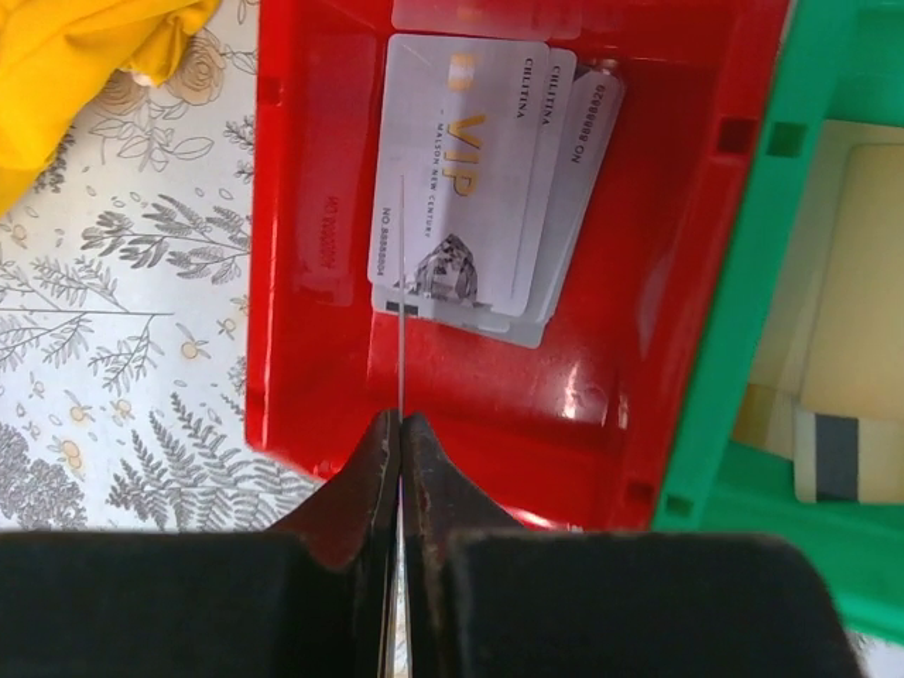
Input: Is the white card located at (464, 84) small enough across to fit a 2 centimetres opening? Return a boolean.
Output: false
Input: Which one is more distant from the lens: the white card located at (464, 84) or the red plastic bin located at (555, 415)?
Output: red plastic bin
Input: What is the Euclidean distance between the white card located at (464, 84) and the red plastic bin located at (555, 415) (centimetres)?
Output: 13
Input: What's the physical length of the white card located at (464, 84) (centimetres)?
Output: 9
